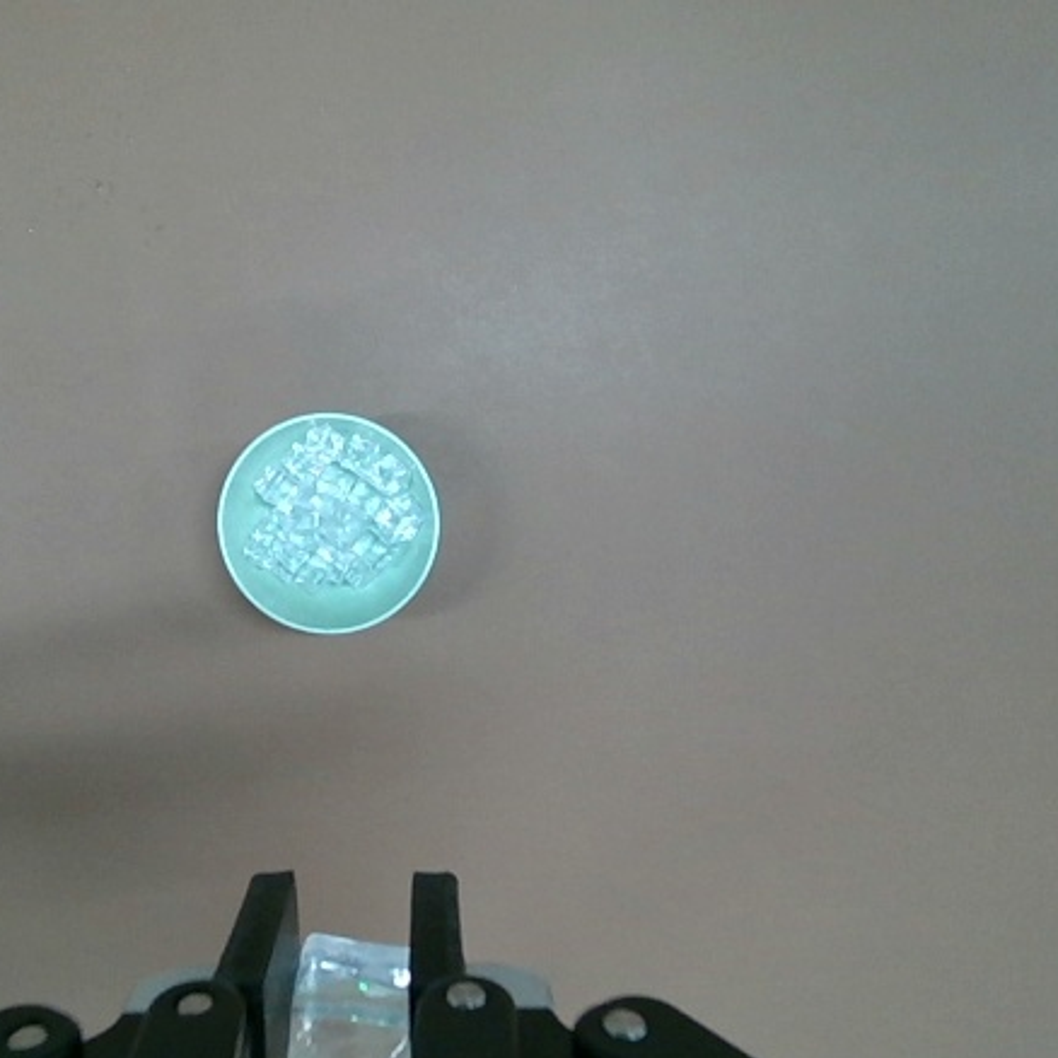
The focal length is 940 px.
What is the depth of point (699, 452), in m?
0.61
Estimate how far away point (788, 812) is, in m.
0.66
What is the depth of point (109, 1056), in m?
0.11
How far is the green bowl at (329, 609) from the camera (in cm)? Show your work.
True span: about 13.7 cm
Edge pixels: (328, 414), (328, 634)
Apparent span = 634 - 414 = 220 px
Depth = focal length * true span / apparent span = 940 * 13.7 / 220 = 58.5 cm
